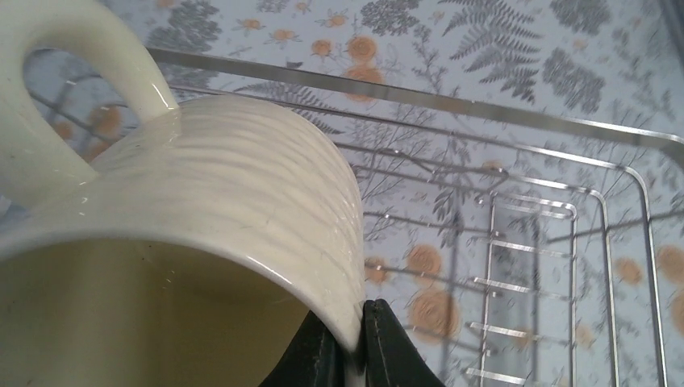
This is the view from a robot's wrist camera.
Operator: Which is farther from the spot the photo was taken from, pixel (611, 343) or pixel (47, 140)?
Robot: pixel (611, 343)
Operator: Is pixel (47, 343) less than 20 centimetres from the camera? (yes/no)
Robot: Yes
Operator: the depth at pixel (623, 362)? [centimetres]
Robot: 26
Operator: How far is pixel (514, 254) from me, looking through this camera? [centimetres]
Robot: 28
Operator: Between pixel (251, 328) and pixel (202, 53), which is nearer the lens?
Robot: pixel (251, 328)
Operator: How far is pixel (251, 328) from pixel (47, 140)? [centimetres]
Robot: 10
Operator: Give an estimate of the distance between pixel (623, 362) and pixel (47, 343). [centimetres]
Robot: 34
